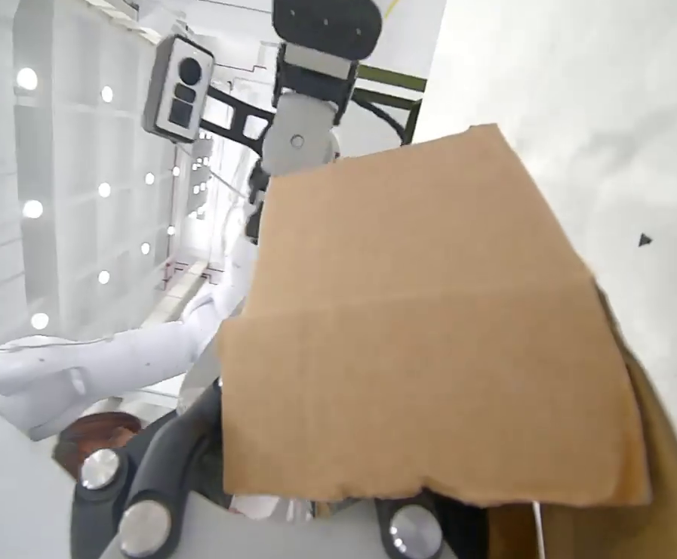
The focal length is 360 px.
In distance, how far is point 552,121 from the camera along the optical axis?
294mm

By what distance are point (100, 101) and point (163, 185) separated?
173.1 centimetres

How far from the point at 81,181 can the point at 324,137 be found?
17.535 ft

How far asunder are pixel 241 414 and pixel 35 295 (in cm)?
543.8

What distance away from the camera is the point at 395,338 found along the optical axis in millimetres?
76

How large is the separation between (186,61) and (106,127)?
5.55 m

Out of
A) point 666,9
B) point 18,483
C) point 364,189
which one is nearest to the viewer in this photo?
point 364,189

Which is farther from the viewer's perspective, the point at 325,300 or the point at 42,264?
the point at 42,264

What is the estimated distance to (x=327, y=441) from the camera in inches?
2.77

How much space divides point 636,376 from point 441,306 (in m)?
0.04

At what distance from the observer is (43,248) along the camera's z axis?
393.1 centimetres

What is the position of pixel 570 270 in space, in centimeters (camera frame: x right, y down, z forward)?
(4.8, -0.2, 7.6)

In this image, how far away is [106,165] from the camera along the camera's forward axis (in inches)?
181.06

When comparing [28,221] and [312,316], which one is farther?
[28,221]

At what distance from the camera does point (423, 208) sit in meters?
0.10

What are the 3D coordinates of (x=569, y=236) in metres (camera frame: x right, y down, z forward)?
(0.163, -0.031, 0.263)

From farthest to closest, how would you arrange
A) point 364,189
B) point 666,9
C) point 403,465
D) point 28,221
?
point 28,221 > point 666,9 > point 364,189 > point 403,465

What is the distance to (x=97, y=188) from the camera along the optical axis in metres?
4.52

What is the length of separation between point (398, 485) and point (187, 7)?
5186mm

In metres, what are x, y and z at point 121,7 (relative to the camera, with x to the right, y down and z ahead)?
(-2.412, -3.060, 3.582)

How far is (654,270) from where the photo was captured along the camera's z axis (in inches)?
7.90

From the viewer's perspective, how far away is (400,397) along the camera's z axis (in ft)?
0.23

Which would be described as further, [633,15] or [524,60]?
[524,60]
